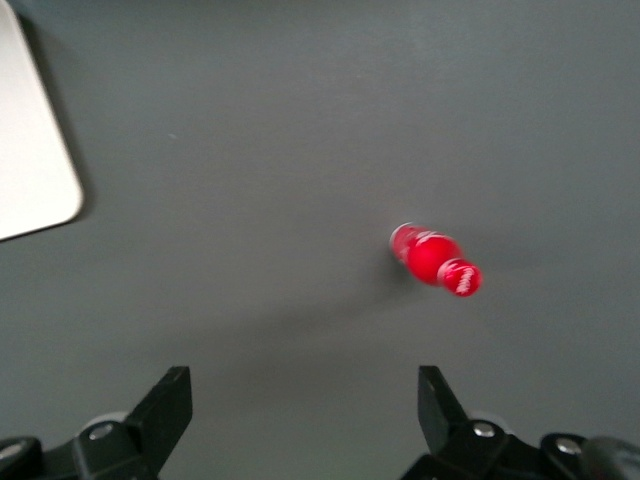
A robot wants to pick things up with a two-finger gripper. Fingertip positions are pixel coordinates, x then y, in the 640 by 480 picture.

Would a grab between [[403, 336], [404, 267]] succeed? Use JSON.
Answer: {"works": false, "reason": "misses"}

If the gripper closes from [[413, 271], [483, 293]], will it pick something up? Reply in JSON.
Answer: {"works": true}

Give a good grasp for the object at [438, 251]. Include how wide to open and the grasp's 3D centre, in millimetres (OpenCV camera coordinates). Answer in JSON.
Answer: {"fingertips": [[428, 294], [461, 243]], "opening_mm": 52, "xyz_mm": [103, 24, 327]}

